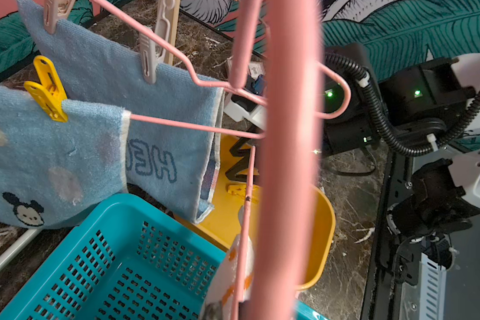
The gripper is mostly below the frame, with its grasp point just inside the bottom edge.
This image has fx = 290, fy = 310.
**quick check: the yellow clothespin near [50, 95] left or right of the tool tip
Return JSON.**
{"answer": "left"}

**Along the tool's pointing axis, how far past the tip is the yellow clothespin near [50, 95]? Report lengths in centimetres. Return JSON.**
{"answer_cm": 14.7}

